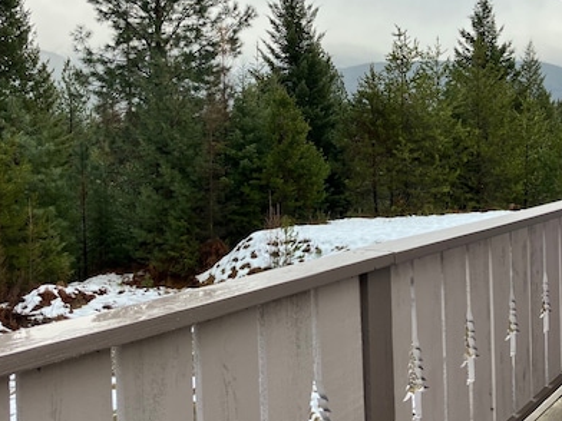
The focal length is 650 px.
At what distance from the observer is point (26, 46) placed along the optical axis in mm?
18208

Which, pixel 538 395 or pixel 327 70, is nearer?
pixel 538 395

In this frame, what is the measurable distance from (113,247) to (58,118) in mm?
3701

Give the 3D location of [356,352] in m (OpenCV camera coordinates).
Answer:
(0.16, 0.30, 1.42)

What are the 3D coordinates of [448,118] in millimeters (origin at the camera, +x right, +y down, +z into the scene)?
(4536, -2514, 17487)

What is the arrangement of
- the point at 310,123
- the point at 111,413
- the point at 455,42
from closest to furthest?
the point at 111,413
the point at 310,123
the point at 455,42

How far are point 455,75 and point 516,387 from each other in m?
19.1

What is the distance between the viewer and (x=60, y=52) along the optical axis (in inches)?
735

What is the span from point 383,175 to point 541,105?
1181 centimetres

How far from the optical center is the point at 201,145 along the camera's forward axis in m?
16.0

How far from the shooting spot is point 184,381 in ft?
3.44

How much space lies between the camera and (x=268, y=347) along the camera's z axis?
1.20 meters

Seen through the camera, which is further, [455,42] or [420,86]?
[455,42]

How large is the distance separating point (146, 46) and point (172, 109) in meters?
2.60

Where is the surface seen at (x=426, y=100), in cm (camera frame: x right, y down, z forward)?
(393, -296, 1736)

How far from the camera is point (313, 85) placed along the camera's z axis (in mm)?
19123

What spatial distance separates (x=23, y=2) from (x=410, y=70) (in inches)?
435

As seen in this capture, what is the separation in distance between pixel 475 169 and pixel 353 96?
4554 millimetres

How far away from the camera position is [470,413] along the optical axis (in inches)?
71.6

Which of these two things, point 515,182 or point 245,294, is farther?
point 515,182

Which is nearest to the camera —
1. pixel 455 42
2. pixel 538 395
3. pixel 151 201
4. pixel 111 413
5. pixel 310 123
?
pixel 111 413

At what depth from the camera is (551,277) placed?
232 cm

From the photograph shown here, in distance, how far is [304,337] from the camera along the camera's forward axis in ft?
4.21
